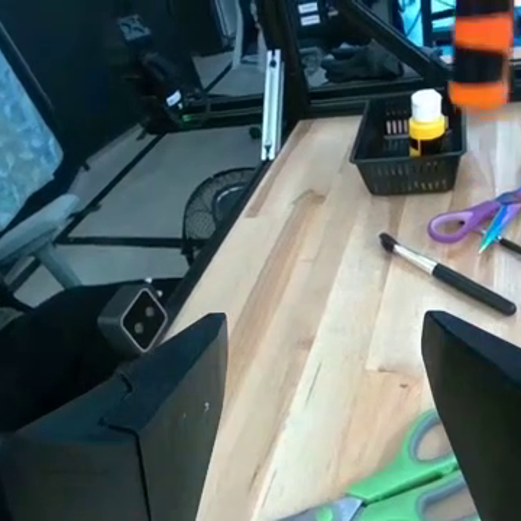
Prompt: From the camera's view, which way, right or left, would the gripper need to slide to meet the purple scissors?
Response: right

Prompt: If this photo were flipped left to right, which half would the purple scissors appear in, right or left?
Response: left

